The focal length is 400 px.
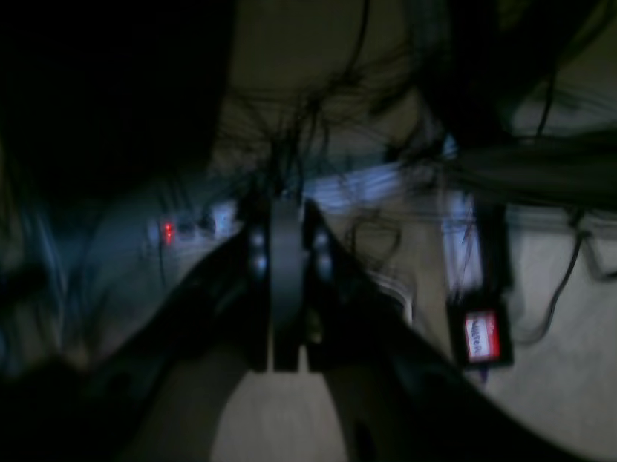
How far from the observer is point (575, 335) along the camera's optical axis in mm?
874

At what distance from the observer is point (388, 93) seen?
2.482 feet

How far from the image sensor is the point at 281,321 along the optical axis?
97 mm

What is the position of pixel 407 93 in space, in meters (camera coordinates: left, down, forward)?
(-0.177, -0.248, 0.753)

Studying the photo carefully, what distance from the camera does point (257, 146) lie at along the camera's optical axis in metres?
0.785

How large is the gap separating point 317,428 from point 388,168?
582mm

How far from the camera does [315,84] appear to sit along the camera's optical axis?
30.18 inches

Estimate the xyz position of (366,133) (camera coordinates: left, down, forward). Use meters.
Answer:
(-0.107, -0.181, 0.770)

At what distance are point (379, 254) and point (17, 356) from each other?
84.5 cm

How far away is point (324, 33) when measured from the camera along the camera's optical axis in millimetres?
744

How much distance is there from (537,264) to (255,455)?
748 millimetres

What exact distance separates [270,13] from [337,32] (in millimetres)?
128

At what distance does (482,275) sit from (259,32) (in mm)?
613

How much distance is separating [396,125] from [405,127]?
1.6 centimetres

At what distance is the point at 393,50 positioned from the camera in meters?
0.745

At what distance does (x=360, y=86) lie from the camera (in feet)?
2.492

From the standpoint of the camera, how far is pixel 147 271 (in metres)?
0.811

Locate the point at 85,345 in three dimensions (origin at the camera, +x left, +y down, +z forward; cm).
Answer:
(48.9, 25.0, 84.2)
